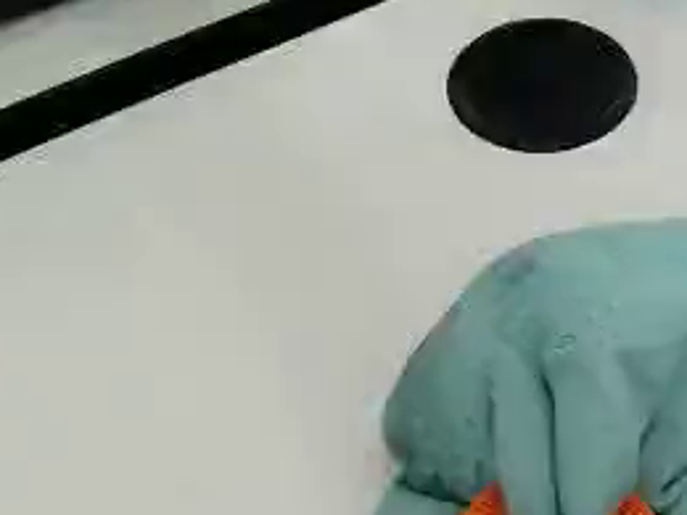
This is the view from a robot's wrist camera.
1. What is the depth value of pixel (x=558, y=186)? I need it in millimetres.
274
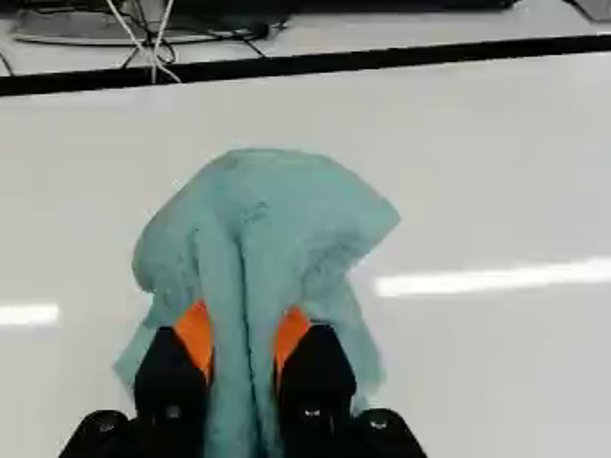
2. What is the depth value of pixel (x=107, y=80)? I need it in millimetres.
468
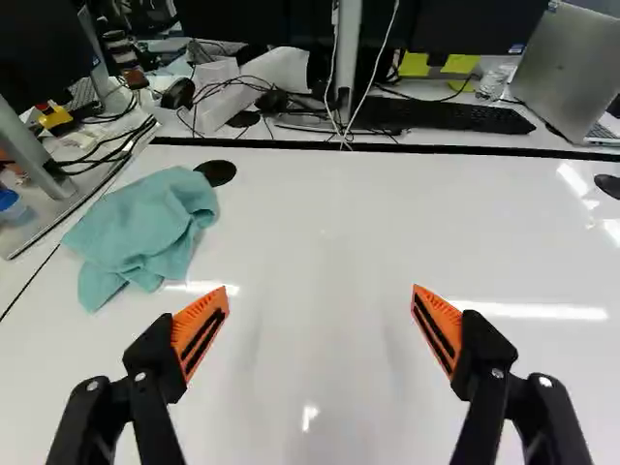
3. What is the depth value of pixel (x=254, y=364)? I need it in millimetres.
258
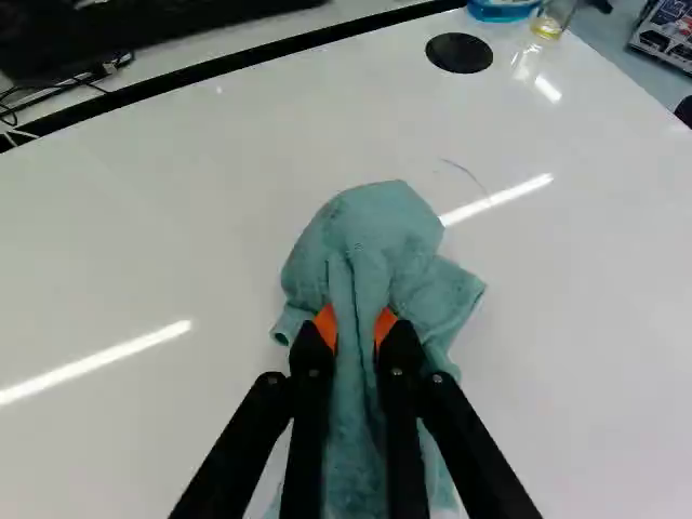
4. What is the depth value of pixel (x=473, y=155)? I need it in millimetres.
279
